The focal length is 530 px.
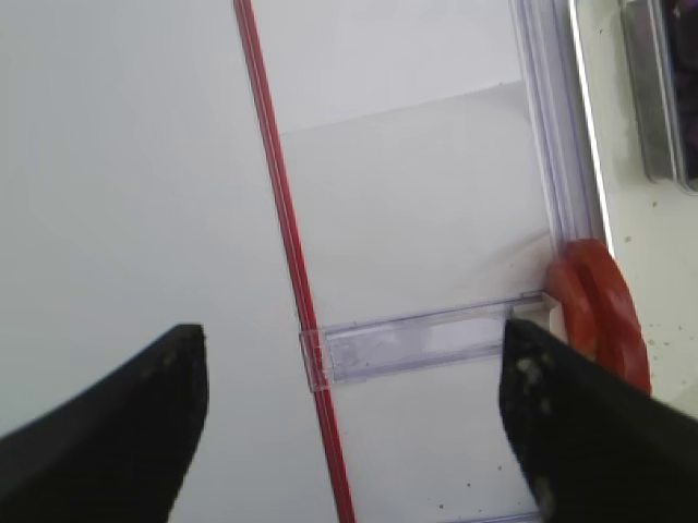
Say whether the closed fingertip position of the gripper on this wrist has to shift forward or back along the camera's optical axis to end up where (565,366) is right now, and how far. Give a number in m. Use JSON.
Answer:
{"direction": "back", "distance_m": 0.028}

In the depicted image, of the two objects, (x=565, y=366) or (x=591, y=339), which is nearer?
(x=565, y=366)

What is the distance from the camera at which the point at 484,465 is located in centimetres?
34.4

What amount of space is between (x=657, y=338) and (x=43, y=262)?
0.392 m

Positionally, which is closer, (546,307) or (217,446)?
(546,307)

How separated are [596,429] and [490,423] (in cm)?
28.3

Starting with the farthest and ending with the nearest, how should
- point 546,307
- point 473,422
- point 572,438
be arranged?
1. point 473,422
2. point 546,307
3. point 572,438

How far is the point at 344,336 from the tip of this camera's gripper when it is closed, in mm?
226

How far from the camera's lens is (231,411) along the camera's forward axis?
1.168 ft

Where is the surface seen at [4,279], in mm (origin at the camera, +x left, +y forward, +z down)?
(232, 362, 29)

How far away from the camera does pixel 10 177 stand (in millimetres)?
354

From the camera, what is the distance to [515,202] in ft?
1.068

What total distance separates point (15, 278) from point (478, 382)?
312mm

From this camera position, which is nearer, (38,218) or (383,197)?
(383,197)

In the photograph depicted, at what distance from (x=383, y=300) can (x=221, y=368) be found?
11.7 cm

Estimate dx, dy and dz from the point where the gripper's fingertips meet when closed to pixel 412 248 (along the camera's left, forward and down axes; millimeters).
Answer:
(-38, 213, -20)

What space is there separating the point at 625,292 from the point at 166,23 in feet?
0.993

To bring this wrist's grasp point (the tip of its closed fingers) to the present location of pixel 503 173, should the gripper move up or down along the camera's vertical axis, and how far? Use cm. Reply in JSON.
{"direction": "up", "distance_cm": 6.6}

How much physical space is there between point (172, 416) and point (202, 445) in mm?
288

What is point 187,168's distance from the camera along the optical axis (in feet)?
1.123

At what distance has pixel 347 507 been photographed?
35.4 cm

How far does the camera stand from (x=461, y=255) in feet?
1.089

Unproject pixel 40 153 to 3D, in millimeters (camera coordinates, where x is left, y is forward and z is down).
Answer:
(201, 350, -54)

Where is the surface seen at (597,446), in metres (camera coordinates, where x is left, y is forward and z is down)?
(-0.036, 0.078, 0.031)

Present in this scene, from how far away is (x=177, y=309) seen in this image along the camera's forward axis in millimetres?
353

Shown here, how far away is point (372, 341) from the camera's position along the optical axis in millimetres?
343

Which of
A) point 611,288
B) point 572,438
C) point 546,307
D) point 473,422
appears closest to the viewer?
point 572,438
